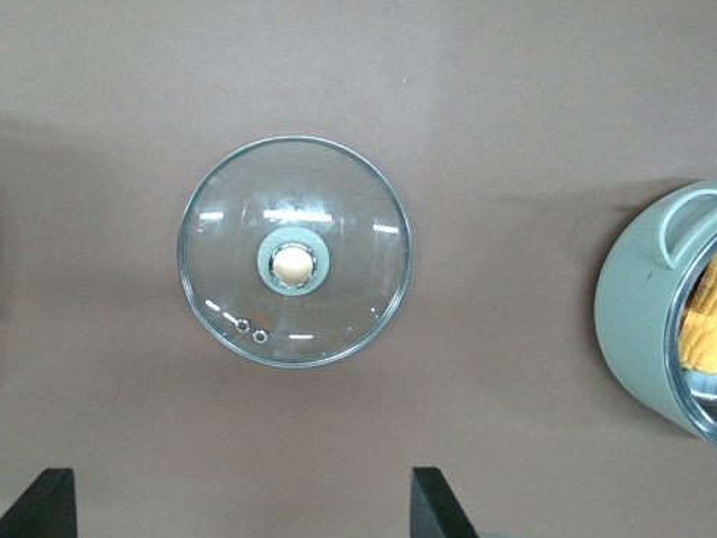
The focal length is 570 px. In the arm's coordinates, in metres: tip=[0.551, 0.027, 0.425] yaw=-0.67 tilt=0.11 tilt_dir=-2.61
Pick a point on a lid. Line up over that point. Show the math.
Lid: pixel (294, 252)
Going straight down, the gripper lands at: (285, 254)
Error right in the image ≈ 0.008 m
Error up in the image ≈ 0.001 m
Image right, in the arm's axes = (cos(yaw), sin(yaw)) = (cos(-0.67), sin(-0.67)) = (0.784, -0.621)
Image up, in the arm's axes = (-sin(yaw), cos(yaw)) = (0.621, 0.784)
Move = error right × image right + error up × image up = 0.008 × (0.784, -0.621) + 0.001 × (0.621, 0.784) = (0.007, -0.004) m
Goal = tip + move = (0.551, 0.027) + (0.007, -0.004) = (0.558, 0.023) m
Distance to move = √(0.007² + (-0.004)²) = 0.008 m
Already lined up (within 0.02 m)? 0.008 < 0.02, so yes
